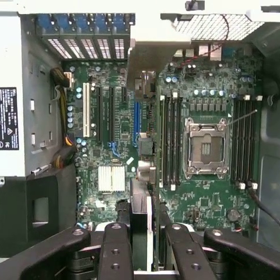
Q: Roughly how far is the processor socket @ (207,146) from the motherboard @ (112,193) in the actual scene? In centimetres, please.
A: 17.8
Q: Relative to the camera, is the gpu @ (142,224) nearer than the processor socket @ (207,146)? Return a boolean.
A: true
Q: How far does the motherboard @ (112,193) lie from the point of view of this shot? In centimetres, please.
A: 38.3
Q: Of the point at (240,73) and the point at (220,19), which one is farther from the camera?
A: point at (240,73)
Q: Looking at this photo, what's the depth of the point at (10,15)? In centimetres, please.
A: 22.2
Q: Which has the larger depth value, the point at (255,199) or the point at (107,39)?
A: point at (255,199)
